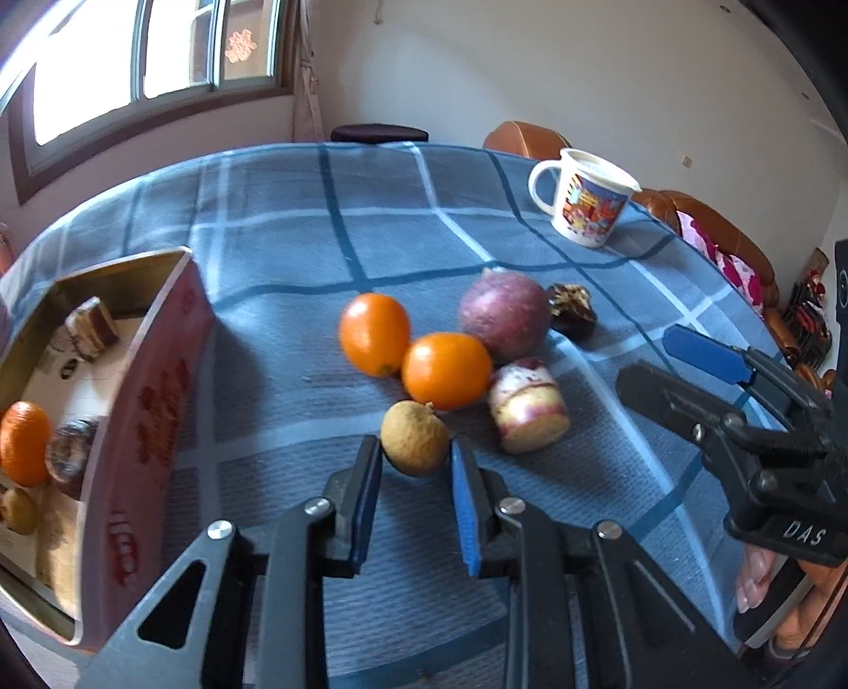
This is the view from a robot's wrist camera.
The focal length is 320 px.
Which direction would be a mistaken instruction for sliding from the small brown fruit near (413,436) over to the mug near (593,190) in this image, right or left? Left
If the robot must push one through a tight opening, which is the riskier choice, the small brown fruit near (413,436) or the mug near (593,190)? The mug
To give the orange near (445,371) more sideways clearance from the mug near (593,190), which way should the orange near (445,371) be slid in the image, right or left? Left
